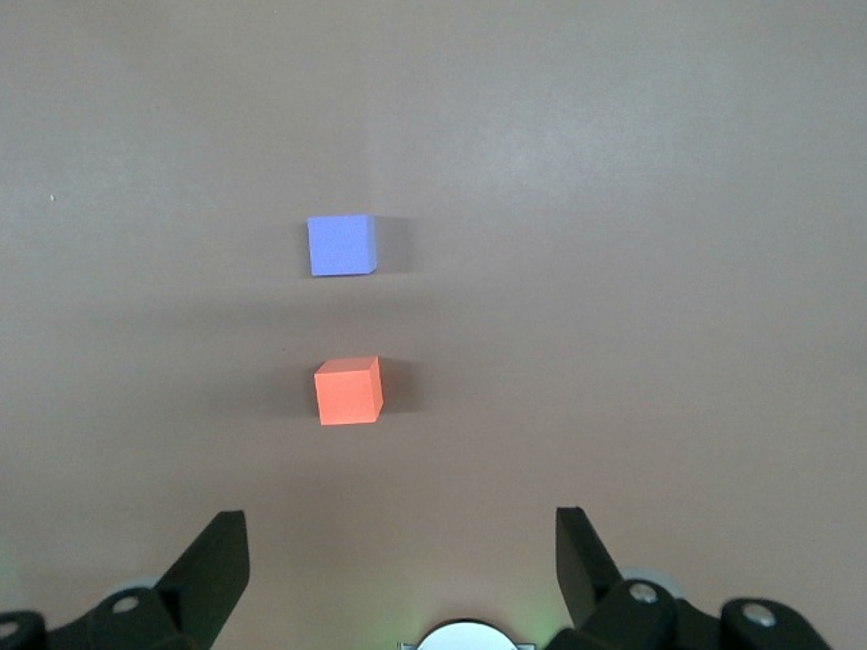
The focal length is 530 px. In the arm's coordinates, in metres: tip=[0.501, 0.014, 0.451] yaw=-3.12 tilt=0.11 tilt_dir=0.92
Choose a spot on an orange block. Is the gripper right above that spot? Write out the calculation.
Orange block: pixel (348, 390)
Going straight down, the gripper lands at: (449, 301)
Gap right in the image ≈ -0.108 m
Gap up in the image ≈ -0.089 m
Image right, in the arm's axes = (cos(yaw), sin(yaw)) = (cos(-3.12), sin(-3.12)) = (-1.000, -0.022)
Image up, in the arm's axes = (-sin(yaw), cos(yaw)) = (0.022, -1.000)
Move = gap right × image right + gap up × image up = -0.108 × (-1.000, -0.022) + (-0.089) × (0.022, -1.000) = (0.106, 0.091) m
New position = tip + move = (0.501, 0.014) + (0.106, 0.091) = (0.607, 0.105) m
Distance to move = √(0.106² + 0.091²) = 0.140 m
Lined up (within 0.02 m)? 0.140 ≥ 0.02, so no
